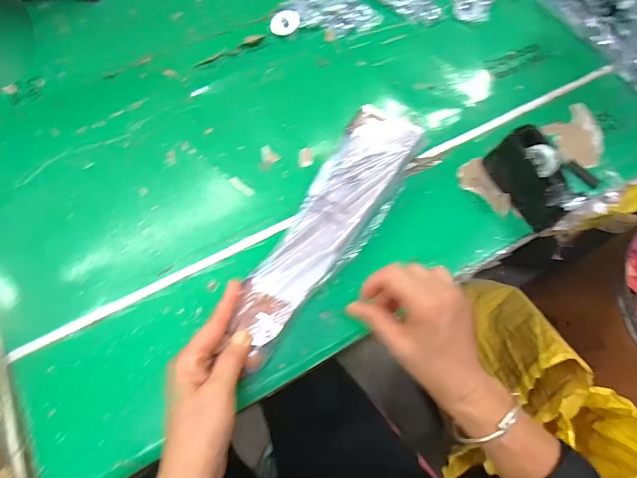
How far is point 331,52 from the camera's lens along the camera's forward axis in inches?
21.10

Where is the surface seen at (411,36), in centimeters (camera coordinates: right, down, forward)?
(14.0, -30.4, 56.1)

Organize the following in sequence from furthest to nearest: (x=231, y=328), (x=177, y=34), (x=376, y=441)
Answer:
1. (x=177, y=34)
2. (x=376, y=441)
3. (x=231, y=328)

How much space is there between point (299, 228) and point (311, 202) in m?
0.03

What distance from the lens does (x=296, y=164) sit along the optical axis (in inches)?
18.61

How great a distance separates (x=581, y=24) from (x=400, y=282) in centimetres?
53.1

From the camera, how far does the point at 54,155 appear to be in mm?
457

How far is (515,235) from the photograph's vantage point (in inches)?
17.50

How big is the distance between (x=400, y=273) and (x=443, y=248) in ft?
0.43

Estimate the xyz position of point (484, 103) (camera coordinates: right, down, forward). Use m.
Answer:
(0.235, -0.193, 0.530)

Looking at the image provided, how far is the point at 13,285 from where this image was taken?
397 millimetres

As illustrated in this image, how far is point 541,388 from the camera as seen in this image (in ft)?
2.08

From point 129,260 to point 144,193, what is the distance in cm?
8.4

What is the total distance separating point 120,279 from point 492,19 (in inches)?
25.18

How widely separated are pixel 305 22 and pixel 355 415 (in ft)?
1.87

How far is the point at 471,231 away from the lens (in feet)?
1.46

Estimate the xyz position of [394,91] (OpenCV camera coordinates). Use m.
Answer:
(0.108, -0.208, 0.527)

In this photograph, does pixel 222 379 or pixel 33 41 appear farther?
pixel 33 41

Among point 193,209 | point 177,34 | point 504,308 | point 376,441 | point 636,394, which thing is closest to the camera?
point 193,209

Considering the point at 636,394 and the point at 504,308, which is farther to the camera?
the point at 636,394

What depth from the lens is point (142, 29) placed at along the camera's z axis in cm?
54.9

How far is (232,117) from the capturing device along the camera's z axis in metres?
0.49
